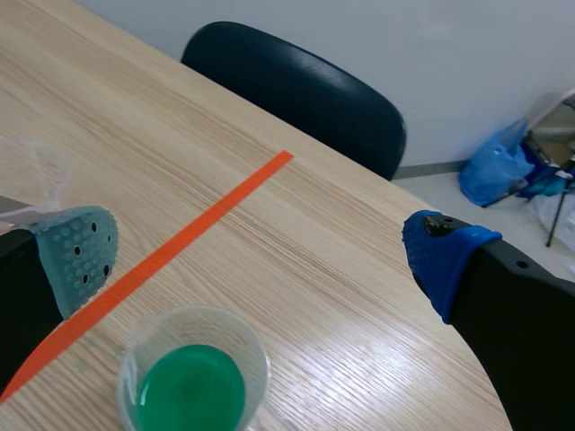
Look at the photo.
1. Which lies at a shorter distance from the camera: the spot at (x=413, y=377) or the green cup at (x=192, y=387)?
The green cup at (x=192, y=387)
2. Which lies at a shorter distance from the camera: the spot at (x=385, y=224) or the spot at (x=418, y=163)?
The spot at (x=385, y=224)
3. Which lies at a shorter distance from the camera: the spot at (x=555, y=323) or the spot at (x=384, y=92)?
The spot at (x=555, y=323)
